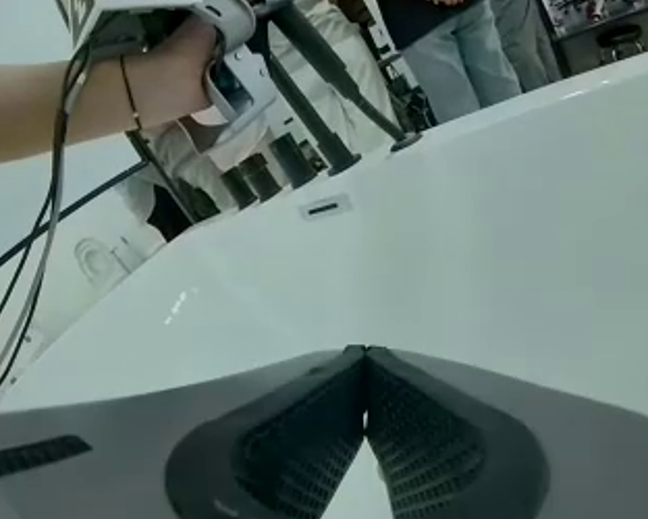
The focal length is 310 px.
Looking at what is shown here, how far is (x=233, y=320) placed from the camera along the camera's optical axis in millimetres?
842

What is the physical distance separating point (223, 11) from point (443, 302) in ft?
1.249

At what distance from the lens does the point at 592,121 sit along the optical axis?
0.609 ft

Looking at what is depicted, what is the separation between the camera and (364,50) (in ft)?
2.961

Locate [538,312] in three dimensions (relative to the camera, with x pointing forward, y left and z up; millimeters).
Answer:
(300, -231, -67)

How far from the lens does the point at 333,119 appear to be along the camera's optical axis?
40.09 inches

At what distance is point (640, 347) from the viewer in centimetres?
23.3

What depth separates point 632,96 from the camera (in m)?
0.154

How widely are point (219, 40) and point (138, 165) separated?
0.936 meters

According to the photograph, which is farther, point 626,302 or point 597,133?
point 626,302

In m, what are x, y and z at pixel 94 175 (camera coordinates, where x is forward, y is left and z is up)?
(0.856, 0.719, 0.229)

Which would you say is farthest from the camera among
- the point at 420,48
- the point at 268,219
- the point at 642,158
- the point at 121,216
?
the point at 121,216

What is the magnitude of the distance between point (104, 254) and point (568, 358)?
396.1 centimetres

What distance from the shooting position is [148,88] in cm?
18.5

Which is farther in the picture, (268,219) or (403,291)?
(268,219)

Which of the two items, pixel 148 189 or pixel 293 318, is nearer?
pixel 293 318

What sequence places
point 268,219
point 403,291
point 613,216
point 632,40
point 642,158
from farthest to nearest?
point 632,40
point 268,219
point 403,291
point 613,216
point 642,158

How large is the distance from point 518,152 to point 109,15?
1.100 feet

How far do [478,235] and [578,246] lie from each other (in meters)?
0.102

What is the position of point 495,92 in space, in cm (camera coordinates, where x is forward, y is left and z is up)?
(87.0, -58.4, 56.1)

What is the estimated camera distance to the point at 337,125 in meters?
1.027

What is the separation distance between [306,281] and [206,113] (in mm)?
384

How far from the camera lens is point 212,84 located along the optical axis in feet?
0.652
